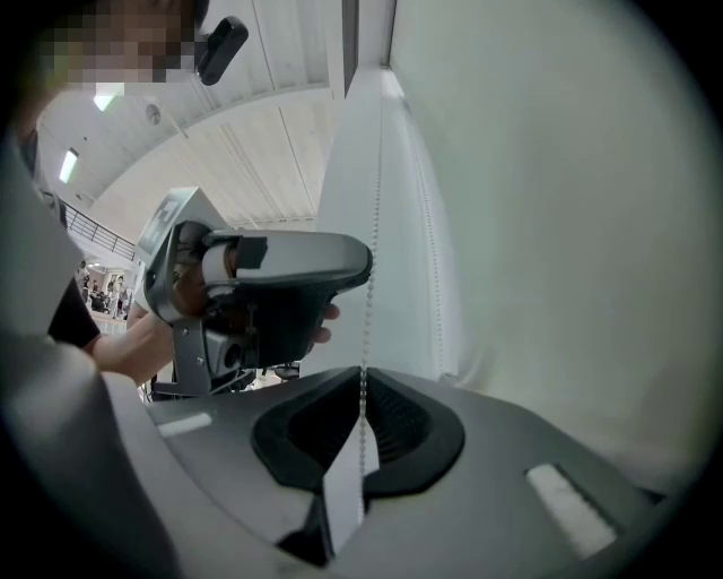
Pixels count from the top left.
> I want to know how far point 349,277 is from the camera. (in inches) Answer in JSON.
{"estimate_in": 4.0}
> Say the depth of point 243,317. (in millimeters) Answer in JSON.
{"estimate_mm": 110}
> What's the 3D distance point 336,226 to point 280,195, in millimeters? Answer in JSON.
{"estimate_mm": 2537}
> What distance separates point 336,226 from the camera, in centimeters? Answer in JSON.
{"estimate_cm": 23.2}
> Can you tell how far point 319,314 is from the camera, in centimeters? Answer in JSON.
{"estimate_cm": 12.3}
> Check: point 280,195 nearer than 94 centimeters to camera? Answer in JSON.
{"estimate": false}
